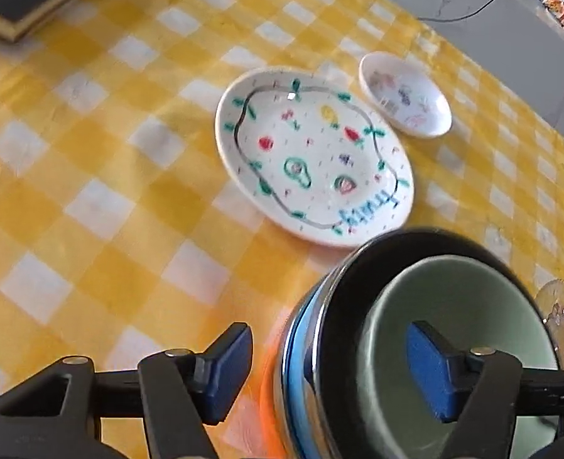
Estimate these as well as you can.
Q: Find the difference in distance from the camera, the point at (x=216, y=41) versus the point at (x=59, y=387).
A: About 0.247 metres further away.
Q: Taking depth into account, what's the distance between the point at (x=178, y=362) and the point at (x=49, y=15)?
A: Around 0.277 metres.
Q: Now find how far the point at (x=59, y=387) is from the point at (x=483, y=290).
A: 0.161 metres
Q: which of the point at (x=461, y=146) and the point at (x=178, y=362) does the camera see from farther away
A: The point at (x=461, y=146) is further away.
Q: How far does the point at (x=49, y=15) lie from the point of view of this shot?
A: 0.268 metres from the camera.
Q: How far is the point at (x=121, y=40) from me, looking through this camera?
A: 0.295 metres.
